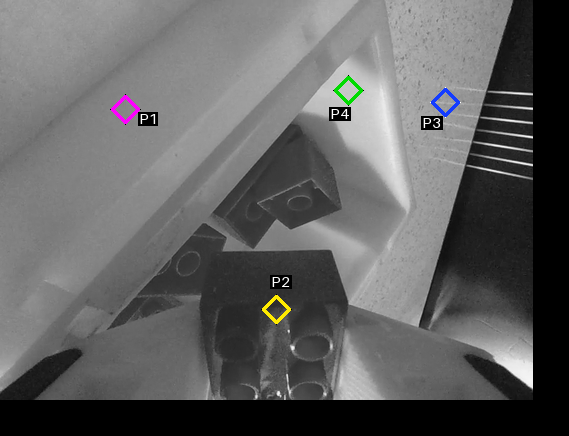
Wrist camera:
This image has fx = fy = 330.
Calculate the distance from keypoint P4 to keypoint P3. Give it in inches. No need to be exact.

Approx. 12 in.

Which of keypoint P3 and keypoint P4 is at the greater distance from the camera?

Keypoint P3.

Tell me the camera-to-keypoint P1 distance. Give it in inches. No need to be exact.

Approx. 4 in.

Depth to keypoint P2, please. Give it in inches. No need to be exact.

Approx. 3 in.

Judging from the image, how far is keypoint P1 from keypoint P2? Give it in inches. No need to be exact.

Approx. 3 in.

